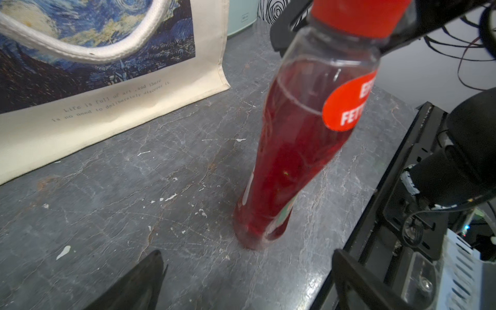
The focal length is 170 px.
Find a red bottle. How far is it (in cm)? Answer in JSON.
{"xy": [323, 83], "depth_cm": 6.3}
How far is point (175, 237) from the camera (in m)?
0.181
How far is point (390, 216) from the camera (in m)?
0.223
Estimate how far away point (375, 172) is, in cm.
27.8
